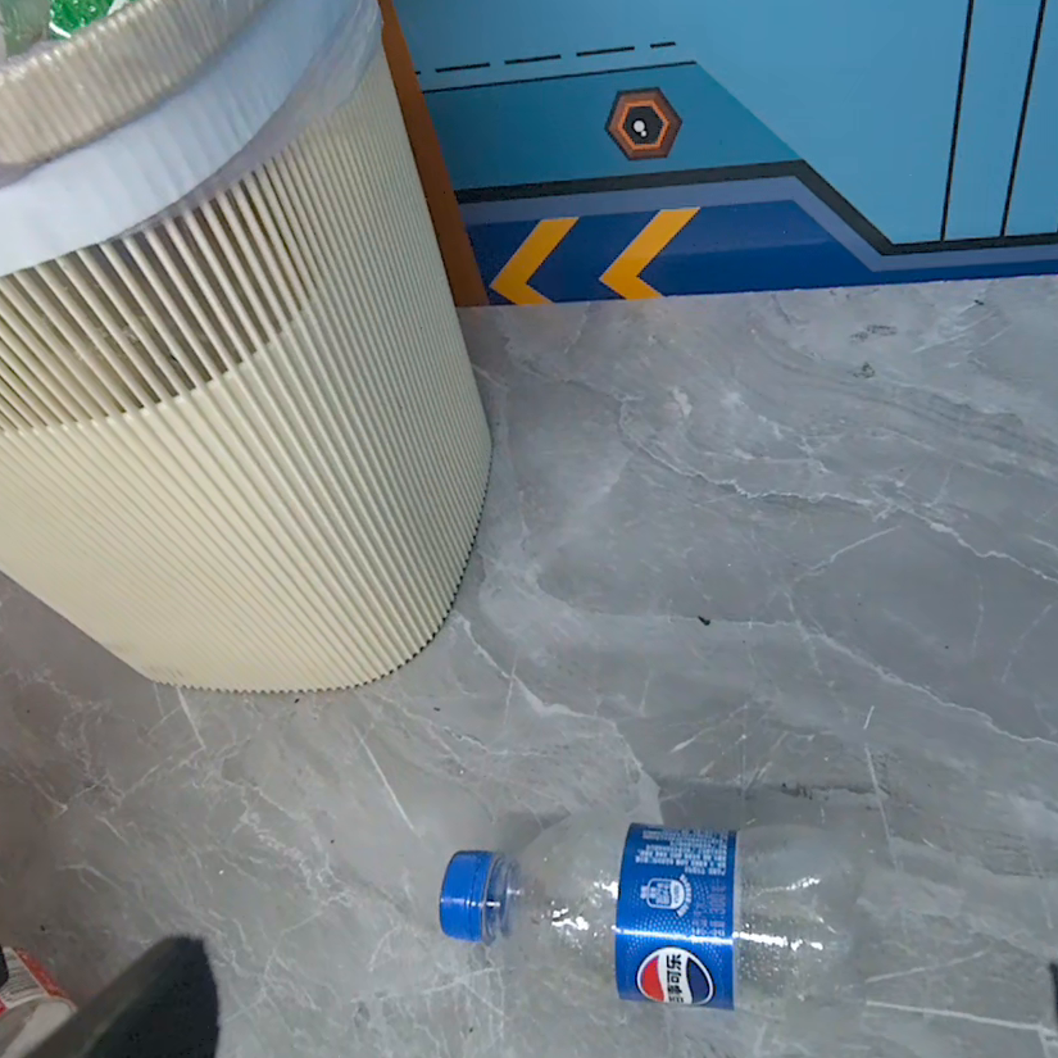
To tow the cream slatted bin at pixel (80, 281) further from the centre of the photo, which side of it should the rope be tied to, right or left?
Left
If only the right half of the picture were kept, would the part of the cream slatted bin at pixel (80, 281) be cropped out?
Yes
